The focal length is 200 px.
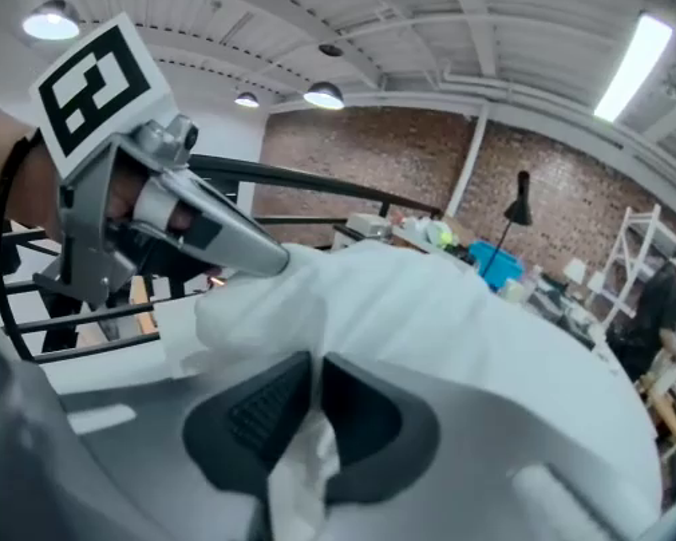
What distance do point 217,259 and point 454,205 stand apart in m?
2.942

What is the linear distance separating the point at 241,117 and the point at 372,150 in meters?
4.054

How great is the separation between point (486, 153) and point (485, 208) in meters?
0.728

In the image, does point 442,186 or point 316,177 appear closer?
point 316,177

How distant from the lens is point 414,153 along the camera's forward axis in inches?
107.69

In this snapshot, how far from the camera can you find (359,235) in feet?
3.347

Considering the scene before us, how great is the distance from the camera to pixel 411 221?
85.7 cm

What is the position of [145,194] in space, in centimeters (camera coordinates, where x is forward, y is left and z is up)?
(7.4, 10.1, 3.9)

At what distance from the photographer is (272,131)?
4.924 metres

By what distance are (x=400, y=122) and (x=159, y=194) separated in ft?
12.180

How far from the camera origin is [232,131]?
434.1 centimetres

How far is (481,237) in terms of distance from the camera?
7.798 feet

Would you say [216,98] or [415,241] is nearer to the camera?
[415,241]

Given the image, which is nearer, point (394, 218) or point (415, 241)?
point (415, 241)

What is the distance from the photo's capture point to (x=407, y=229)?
2.788 ft

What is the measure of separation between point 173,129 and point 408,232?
85.3cm

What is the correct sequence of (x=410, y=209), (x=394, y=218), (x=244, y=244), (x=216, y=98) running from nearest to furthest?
(x=244, y=244) < (x=394, y=218) < (x=410, y=209) < (x=216, y=98)

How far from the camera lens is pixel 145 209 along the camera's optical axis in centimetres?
7.6

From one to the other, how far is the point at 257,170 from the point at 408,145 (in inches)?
116.80

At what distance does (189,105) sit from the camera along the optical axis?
10.270 ft

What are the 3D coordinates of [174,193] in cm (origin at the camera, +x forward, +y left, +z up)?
(8.0, 8.4, 3.9)

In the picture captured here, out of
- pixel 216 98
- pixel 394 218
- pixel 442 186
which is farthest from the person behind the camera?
pixel 216 98

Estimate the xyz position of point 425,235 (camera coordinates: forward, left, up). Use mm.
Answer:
(827, -373, 147)
